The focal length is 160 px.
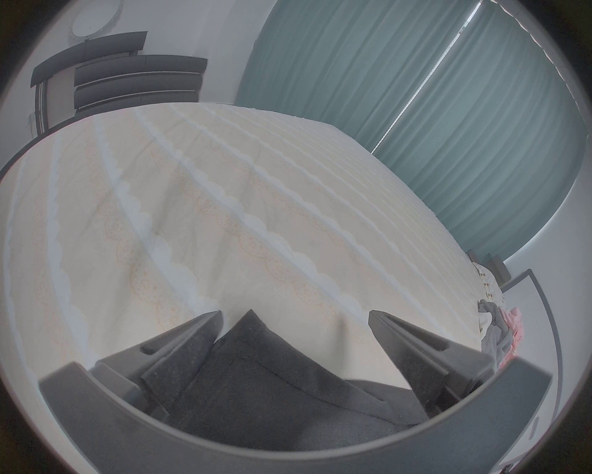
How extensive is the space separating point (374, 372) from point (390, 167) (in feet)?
4.625

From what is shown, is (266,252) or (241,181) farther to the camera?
(241,181)

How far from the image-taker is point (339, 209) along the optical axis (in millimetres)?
230

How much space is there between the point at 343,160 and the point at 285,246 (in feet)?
1.291

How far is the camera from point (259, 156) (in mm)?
226

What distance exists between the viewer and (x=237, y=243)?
0.408 ft

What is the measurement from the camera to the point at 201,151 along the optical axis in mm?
177

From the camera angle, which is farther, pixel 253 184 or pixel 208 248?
pixel 253 184

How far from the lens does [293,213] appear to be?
17.7cm

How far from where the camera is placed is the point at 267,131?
1.034 ft

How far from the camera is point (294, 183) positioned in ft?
0.720

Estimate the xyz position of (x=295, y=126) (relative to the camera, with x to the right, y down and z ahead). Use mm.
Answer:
(1, -361, 460)

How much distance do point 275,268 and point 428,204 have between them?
4.900 feet

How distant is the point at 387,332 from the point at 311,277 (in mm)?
76

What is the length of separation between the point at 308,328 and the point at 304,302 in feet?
0.065

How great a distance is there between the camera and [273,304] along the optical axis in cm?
10.8

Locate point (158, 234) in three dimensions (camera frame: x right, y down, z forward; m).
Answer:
(-0.101, -0.002, 0.096)

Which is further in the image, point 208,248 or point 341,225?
point 341,225

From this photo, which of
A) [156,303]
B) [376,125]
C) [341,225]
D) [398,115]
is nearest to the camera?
[156,303]

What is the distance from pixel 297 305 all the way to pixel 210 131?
29.0cm

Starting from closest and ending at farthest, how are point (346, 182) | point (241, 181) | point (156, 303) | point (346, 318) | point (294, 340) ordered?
point (156, 303) < point (294, 340) < point (346, 318) < point (241, 181) < point (346, 182)

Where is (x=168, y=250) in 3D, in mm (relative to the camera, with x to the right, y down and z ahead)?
(-89, 9, 94)

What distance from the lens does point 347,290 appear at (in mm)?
145
